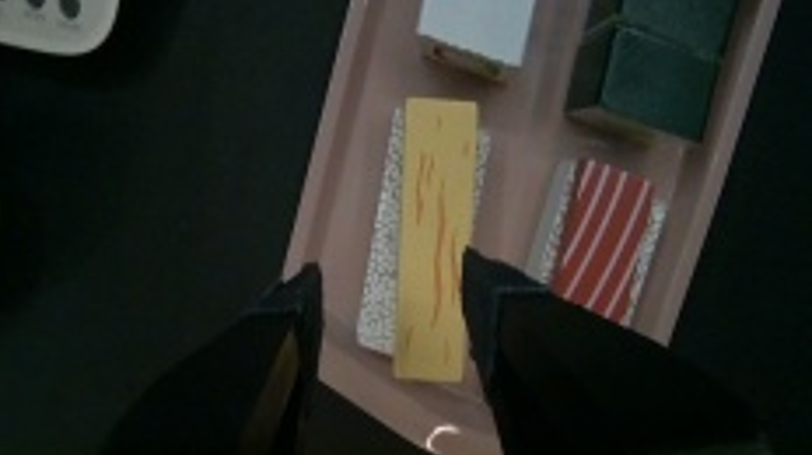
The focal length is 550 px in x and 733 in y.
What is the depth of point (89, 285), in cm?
24.5
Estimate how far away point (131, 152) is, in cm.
23.9
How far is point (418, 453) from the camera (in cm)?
23.5
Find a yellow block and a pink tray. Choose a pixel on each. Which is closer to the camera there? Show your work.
Yellow block: at (432, 232), depth ≈ 19.9 cm
Pink tray: at (365, 176), depth ≈ 22.9 cm
Comparison: 19.9 < 22.9
Answer: yellow block
